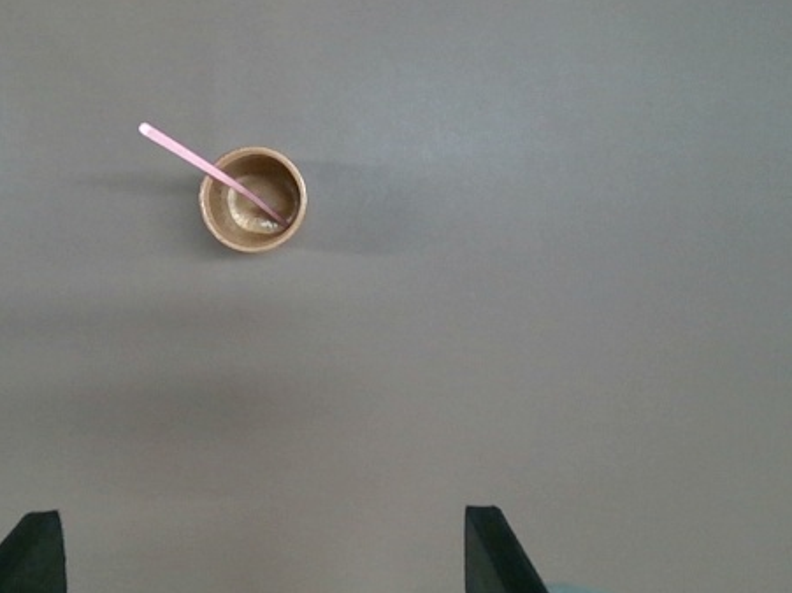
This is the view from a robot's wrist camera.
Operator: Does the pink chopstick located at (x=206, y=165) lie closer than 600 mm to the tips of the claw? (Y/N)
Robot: Y.
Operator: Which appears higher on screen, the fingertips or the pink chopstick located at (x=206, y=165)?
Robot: The pink chopstick located at (x=206, y=165).
